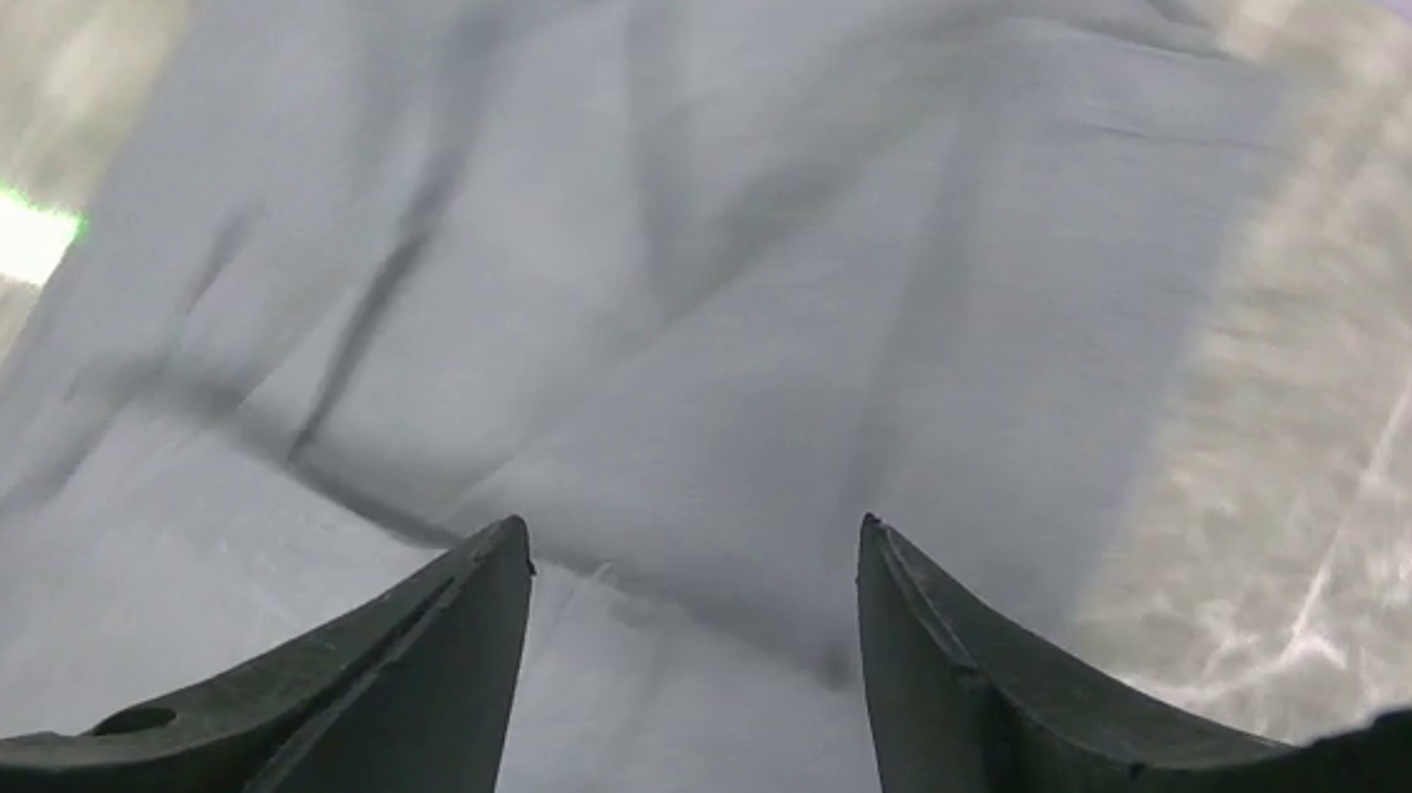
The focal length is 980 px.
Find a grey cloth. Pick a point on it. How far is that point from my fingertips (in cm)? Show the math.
Where the fingertips would meet: pixel (688, 546), depth ~ 14.9 cm
Grey cloth: pixel (689, 200), depth ~ 24.8 cm
Forward = object depth - fingertip depth = 24.8 - 14.9 = 9.9 cm
Right of the fingertips ~ -0.3 cm
Down from the fingertips ~ -7.6 cm
Straight-line distance = sqrt(forward**2 + right**2 + down**2) = sqrt(9.9**2 + (-0.3)**2 + (-7.6)**2) = 12.5 cm
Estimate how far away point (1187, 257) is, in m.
0.285
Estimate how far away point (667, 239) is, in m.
0.248
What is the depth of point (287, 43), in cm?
23.0
